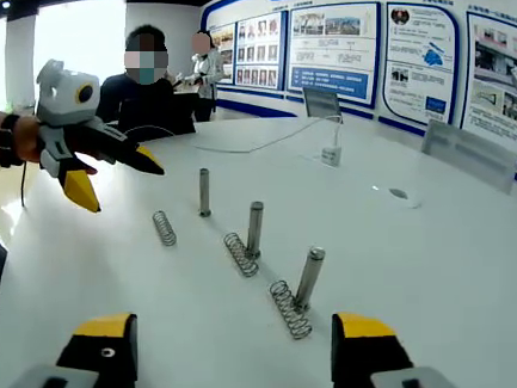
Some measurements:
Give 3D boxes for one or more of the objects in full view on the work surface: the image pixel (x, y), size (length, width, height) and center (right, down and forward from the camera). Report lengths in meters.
1. metal pin: [315, 256]; [0.012, 0.008, 0.059]; [0.037, 0.066, 0.176] m

